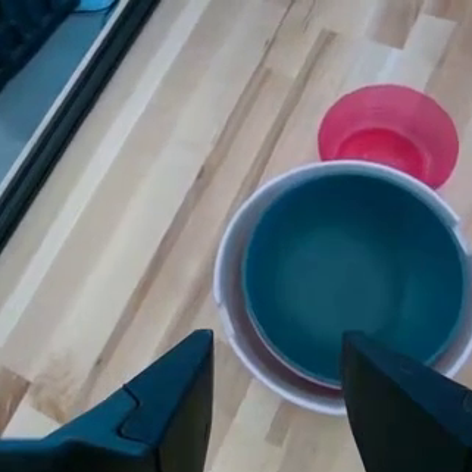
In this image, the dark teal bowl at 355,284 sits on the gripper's right.
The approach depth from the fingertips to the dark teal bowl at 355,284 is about 24.5 centimetres.
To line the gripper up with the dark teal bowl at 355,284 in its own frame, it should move 8.7 centimetres right and 8.0 centimetres down.
